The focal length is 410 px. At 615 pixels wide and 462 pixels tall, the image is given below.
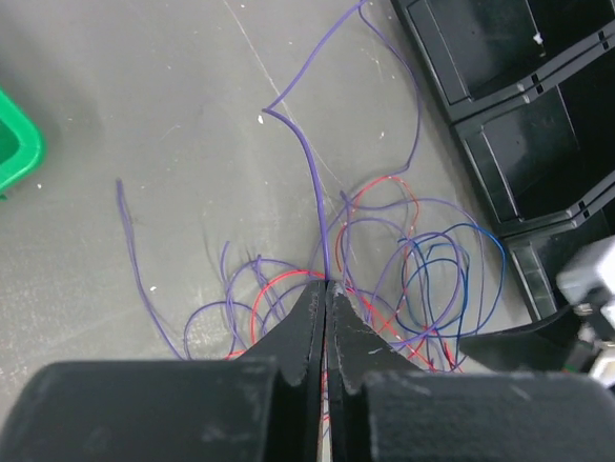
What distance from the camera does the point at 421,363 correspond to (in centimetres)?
40.8

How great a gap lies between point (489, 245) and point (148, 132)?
1.127 feet

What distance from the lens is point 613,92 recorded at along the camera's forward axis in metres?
0.392

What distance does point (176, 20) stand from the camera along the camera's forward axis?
31.7 centimetres

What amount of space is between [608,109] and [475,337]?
283mm

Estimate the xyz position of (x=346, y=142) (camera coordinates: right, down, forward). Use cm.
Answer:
(3.5, -7.9, 36.8)

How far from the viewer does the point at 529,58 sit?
1.377 feet

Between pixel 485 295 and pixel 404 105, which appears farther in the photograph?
pixel 485 295

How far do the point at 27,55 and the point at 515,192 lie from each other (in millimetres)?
444

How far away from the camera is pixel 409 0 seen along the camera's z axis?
1.105 ft

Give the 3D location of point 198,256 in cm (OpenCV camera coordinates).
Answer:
(-8.8, 2.0, 33.3)

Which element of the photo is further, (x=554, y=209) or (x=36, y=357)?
(x=554, y=209)

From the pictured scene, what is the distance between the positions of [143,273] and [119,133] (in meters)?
0.107

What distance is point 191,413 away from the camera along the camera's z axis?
32mm

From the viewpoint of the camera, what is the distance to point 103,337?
0.315 meters

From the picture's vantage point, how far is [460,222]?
41.3 cm

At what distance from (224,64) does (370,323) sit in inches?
10.22

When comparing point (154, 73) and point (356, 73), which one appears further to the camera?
point (356, 73)

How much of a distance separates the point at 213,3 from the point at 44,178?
0.599ft

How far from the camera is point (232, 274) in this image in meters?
0.343

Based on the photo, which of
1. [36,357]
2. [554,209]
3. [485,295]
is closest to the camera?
[36,357]

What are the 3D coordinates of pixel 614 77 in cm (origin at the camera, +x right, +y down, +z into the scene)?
(29.6, -14.8, 38.3)

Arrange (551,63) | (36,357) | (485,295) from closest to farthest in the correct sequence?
(36,357)
(551,63)
(485,295)
